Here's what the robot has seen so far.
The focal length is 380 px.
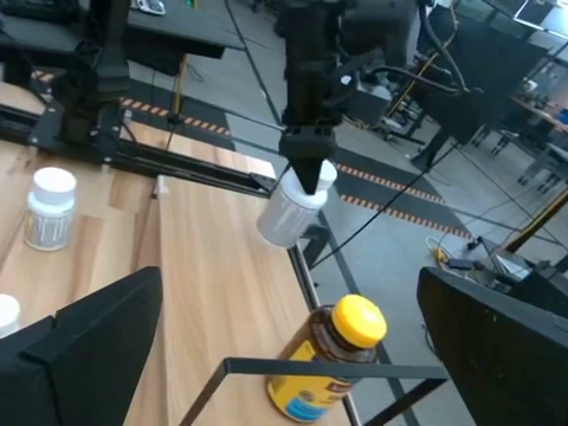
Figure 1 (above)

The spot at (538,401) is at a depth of 0.2 feet.
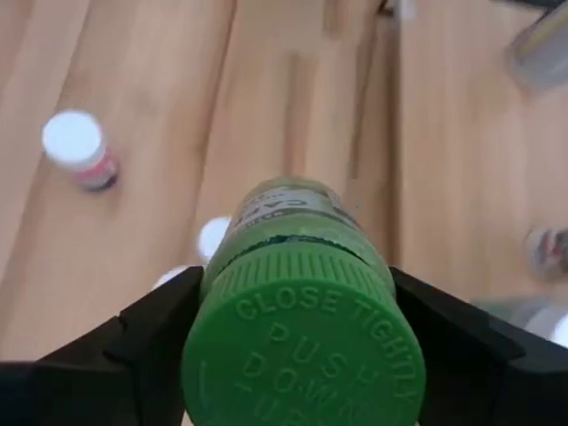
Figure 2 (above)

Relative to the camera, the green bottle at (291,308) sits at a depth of 0.2 feet.
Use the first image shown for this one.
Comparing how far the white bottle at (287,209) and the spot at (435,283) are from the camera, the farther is the white bottle at (287,209).
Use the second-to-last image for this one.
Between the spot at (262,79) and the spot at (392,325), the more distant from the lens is the spot at (262,79).
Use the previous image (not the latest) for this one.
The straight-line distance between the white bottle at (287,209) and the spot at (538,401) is 1.5 feet.
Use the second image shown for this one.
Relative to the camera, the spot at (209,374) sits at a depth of 0.2 feet.
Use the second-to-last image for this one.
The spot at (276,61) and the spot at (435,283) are 17.8 feet apart.
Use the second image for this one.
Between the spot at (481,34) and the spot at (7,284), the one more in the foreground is the spot at (7,284).
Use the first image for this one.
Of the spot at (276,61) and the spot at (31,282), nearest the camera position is the spot at (31,282).
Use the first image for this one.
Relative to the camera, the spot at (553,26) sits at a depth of 14.7 feet.
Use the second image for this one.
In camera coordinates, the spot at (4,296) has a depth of 0.9 feet.
